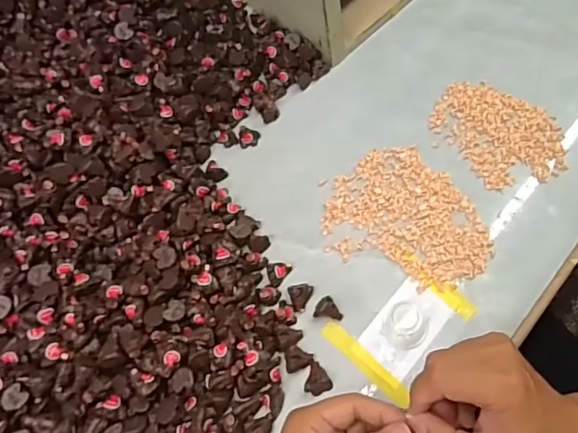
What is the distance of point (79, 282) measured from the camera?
480mm

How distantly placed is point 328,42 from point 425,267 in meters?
0.26

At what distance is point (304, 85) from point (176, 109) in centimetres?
13.6

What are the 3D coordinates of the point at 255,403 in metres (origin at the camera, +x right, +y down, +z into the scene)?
(-0.023, 0.146, 0.440)

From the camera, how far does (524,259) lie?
458 mm

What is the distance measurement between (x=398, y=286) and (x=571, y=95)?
0.28m

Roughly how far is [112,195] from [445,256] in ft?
1.01

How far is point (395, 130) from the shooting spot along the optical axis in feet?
1.72

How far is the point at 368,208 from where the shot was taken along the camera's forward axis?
1.628 ft

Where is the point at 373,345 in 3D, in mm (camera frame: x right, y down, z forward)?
(74, 109, 451)

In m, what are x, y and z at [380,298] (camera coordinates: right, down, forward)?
(0.083, 0.072, 0.467)

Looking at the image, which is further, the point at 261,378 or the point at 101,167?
the point at 101,167

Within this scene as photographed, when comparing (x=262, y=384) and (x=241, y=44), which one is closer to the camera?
(x=262, y=384)

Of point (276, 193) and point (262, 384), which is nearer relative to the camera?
point (262, 384)

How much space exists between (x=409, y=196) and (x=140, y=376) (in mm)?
273

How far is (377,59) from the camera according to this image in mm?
553

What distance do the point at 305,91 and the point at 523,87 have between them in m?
0.24

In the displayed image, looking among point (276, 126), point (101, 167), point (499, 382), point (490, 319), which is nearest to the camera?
point (499, 382)

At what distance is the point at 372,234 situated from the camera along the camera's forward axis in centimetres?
48.8

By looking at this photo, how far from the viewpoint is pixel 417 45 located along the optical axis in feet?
1.81

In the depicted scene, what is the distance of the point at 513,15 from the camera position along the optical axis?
0.56 meters

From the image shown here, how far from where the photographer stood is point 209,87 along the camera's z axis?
1.761 feet

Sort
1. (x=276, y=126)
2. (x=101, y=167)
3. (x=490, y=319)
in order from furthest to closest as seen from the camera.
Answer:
(x=276, y=126)
(x=101, y=167)
(x=490, y=319)
